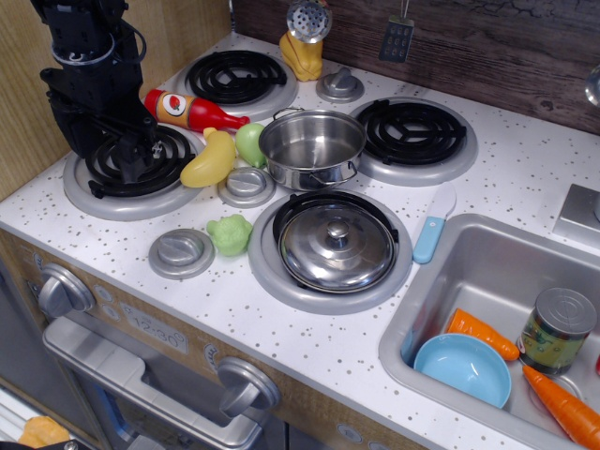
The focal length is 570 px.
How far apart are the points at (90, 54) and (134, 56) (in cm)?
4.2
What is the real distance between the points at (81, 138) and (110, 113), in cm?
6.9
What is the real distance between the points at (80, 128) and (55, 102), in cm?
3.1
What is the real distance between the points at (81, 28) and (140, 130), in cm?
8.0
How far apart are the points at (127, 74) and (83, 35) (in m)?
0.053
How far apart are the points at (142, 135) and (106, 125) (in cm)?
3.1
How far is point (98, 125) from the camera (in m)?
0.425
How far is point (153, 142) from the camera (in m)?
0.410
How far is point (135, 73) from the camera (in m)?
0.412
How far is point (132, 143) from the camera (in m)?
0.405
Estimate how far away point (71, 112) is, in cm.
43.0
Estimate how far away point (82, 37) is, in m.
0.356
